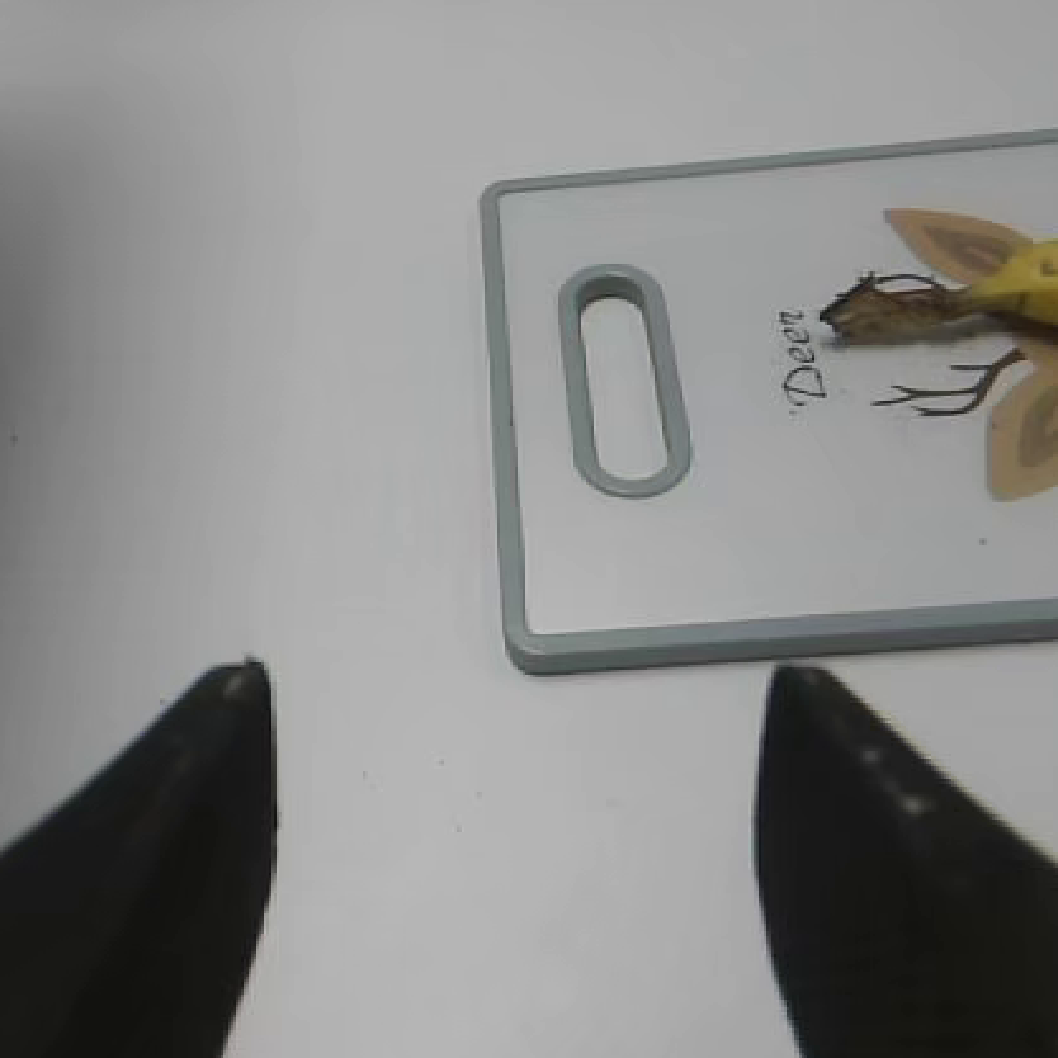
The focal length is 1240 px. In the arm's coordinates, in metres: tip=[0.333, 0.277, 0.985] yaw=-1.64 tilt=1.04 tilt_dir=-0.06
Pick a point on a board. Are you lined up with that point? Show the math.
Board: pixel (808, 516)
Spot straight below the gripper: below the picture
Gap right in the picture ≈ 0.095 m
Gap up in the picture ≈ 0.184 m
Picture right, in the arm's axes = (cos(yaw), sin(yaw)) = (cos(-1.64), sin(-1.64)) = (-0.069, -0.998)
Picture up, in the arm's axes = (-sin(yaw), cos(yaw)) = (0.998, -0.069)
Move = gap right × picture right + gap up × picture up = 0.095 × (-0.069, -0.998) + 0.184 × (0.998, -0.069) = (0.177, -0.108) m
Target = tip + move = (0.333, 0.277) + (0.177, -0.108) = (0.510, 0.169) m
Distance to move = √(0.177² + (-0.108)²) = 0.207 m
Lined up (within 0.02 m)? 0.207 ≥ 0.02, so no
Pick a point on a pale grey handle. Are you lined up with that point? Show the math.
Pale grey handle: pixel (600, 282)
Spot straight below the gripper: below the picture
Gap right in the picture ≈ 0.033 m
Gap up in the picture ≈ 0.298 m
Picture right, in the arm's axes = (cos(yaw), sin(yaw)) = (cos(-1.64), sin(-1.64)) = (-0.069, -0.998)
Picture up, in the arm's axes = (-sin(yaw), cos(yaw)) = (0.998, -0.069)
Move = gap right × picture right + gap up × picture up = 0.033 × (-0.069, -0.998) + 0.298 × (0.998, -0.069) = (0.295, -0.053) m
Target = tip + move = (0.333, 0.277) + (0.295, -0.053) = (0.628, 0.224) m
Distance to move = √(0.295² + (-0.053)²) = 0.300 m
Lined up (within 0.02 m)? 0.300 ≥ 0.02, so no
